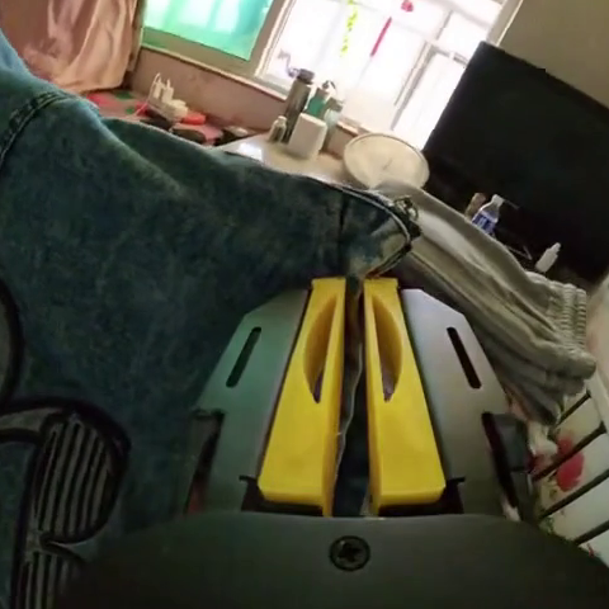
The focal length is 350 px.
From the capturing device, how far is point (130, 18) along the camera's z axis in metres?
1.42

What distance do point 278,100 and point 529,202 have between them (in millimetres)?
1281

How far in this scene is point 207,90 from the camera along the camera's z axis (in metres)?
1.64

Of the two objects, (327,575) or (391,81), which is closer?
(327,575)

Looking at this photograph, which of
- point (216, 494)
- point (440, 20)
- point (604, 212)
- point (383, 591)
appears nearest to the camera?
point (383, 591)

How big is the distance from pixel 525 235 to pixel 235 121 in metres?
1.51

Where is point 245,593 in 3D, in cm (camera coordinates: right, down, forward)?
(-1.0, 4.3, 4.3)

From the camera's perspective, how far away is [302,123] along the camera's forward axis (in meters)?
1.37

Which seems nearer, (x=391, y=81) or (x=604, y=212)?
(x=604, y=212)

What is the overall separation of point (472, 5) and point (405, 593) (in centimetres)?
231.5

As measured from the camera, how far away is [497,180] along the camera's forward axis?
127.5 centimetres

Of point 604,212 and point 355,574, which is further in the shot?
point 604,212

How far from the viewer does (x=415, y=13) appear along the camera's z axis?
149.2cm

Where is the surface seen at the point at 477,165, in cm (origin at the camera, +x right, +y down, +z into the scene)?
(72.7, -58.7, 130.8)

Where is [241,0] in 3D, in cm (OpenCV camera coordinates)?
(-40.8, -169.3, 154.1)

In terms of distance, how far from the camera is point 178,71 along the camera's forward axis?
1.62m

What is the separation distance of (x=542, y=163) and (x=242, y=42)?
5.545 ft

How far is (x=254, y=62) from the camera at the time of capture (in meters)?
1.64

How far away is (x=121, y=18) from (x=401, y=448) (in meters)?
2.25

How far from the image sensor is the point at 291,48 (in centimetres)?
168.4

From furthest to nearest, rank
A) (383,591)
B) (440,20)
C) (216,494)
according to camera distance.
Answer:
(440,20) → (216,494) → (383,591)

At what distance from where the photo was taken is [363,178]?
137.7 cm

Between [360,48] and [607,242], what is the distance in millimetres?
1622
